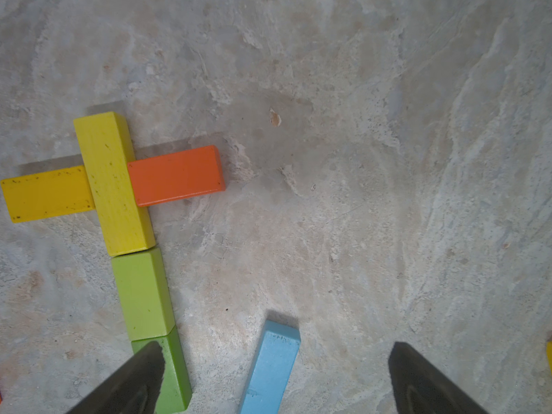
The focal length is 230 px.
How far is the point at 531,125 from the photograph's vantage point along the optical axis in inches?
6.91

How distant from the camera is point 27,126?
0.572 ft

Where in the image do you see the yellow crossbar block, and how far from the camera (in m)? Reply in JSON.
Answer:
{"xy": [46, 194], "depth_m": 0.164}

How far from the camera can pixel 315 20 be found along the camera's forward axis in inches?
6.68

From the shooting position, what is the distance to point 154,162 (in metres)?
0.16

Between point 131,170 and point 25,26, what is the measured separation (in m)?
0.12

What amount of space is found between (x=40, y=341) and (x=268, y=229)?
208 mm

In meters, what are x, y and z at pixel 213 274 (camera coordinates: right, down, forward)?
(-0.050, 0.051, 0.183)

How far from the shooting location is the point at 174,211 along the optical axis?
0.18 meters

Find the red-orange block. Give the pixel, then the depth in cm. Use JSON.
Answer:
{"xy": [175, 175], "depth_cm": 16.3}

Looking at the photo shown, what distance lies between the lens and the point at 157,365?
8.5cm

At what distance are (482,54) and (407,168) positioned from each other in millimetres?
90

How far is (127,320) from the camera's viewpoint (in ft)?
0.56

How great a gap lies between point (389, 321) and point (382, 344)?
0.065 feet

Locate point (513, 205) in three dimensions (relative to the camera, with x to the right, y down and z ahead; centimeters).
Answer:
(18.5, -0.1, 18.0)

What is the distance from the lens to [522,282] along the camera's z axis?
0.18 m
